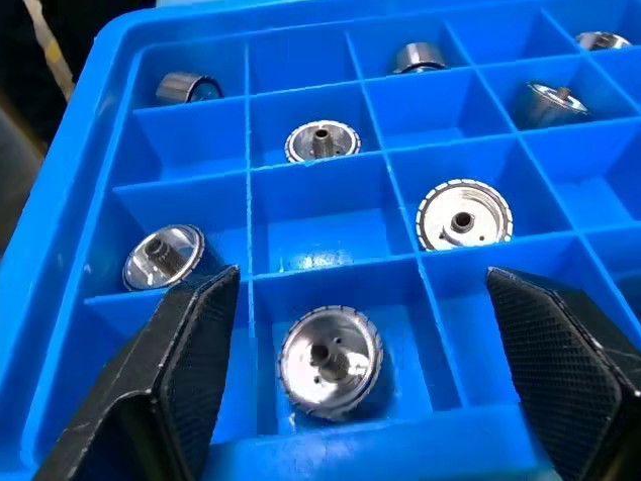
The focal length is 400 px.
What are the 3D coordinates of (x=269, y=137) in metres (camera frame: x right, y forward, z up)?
(-0.025, 0.193, 0.050)

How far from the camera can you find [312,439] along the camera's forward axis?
83 millimetres

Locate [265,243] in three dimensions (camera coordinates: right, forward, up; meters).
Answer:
(-0.023, 0.166, -0.001)

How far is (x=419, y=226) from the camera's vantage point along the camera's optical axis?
0.502 ft

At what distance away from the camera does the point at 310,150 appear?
0.18 meters

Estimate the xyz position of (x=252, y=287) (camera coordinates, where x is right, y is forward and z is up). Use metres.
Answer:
(-0.022, 0.127, -0.015)

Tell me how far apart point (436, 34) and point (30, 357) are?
0.727 ft

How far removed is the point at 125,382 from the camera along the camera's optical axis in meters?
0.06

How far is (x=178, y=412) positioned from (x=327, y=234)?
0.390ft

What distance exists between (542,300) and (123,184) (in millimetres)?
151

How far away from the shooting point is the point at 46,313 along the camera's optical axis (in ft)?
0.36

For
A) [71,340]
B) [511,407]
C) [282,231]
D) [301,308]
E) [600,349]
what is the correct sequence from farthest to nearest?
[282,231], [301,308], [71,340], [511,407], [600,349]

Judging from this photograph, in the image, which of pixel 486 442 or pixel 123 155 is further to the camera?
pixel 123 155

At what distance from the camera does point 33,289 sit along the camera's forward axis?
0.354ft

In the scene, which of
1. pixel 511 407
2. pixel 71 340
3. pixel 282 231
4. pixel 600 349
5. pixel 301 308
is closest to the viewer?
pixel 600 349

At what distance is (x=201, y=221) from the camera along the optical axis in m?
0.17

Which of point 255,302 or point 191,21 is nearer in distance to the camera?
point 255,302

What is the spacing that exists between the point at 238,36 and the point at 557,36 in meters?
0.16

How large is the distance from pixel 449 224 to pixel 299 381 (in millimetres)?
79

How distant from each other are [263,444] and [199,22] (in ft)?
0.63

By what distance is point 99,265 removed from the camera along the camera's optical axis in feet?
0.43

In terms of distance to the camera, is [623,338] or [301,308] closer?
[623,338]

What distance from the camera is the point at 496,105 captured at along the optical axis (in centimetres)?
17.2
